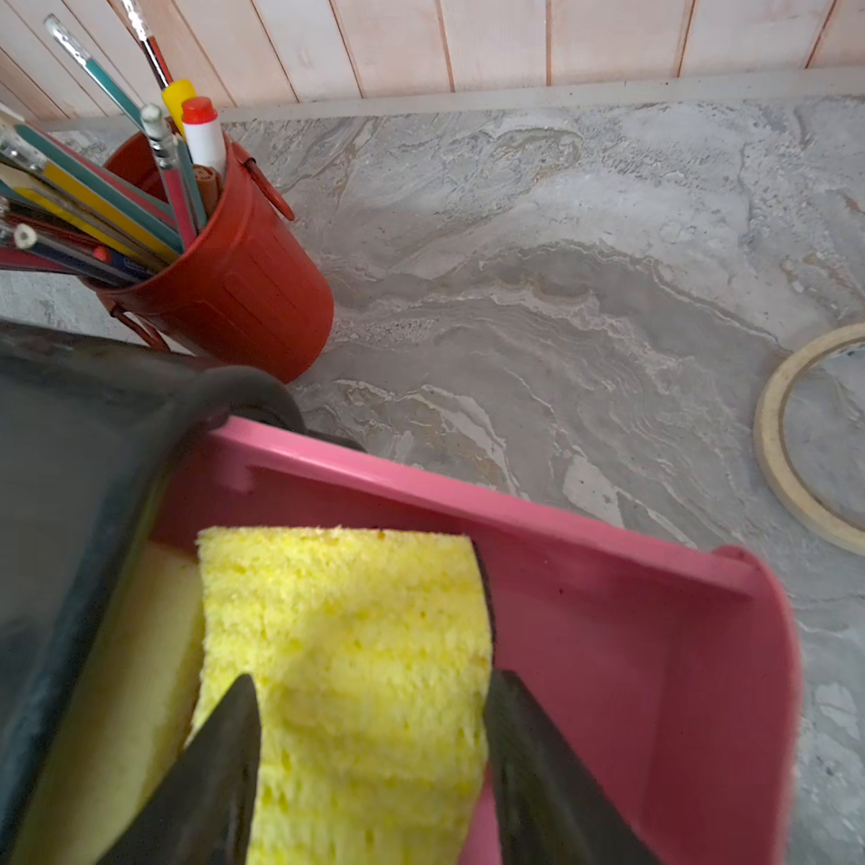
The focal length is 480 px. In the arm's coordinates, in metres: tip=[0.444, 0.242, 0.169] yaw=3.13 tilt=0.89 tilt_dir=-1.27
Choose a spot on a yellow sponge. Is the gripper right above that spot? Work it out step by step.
Yellow sponge: pixel (351, 600)
Spot straight below the gripper: (381, 702)
Error right in the picture ≈ -0.005 m
Error up in the picture ≈ 0.017 m
Picture right, in the arm's axes = (cos(yaw), sin(yaw)) = (cos(3.13), sin(3.13)) = (-1.000, 0.012)
Picture up, in the arm's axes = (-sin(yaw), cos(yaw)) = (-0.012, -1.000)
Move = error right × picture right + error up × picture up = -0.005 × (-1.000, 0.012) + 0.017 × (-0.012, -1.000) = (0.005, -0.017) m
Goal = tip + move = (0.444, 0.242) + (0.005, -0.017) = (0.449, 0.225) m
Distance to move = √(0.005² + (-0.017)²) = 0.018 m
Lined up (within 0.02 m)? 0.018 < 0.02, so yes
